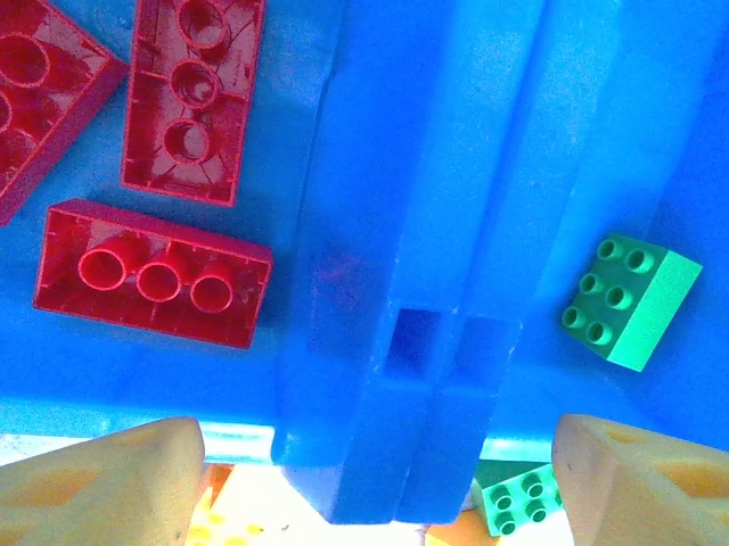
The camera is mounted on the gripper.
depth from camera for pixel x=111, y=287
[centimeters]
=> Depth: 13.3 cm.
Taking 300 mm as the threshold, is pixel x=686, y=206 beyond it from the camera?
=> no
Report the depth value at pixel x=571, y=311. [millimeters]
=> About 195 mm.
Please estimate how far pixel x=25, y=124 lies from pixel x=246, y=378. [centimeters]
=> ~9.4 cm
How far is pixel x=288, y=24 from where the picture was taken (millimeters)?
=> 141 mm or so.
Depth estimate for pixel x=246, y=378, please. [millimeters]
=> Maybe 138 mm.
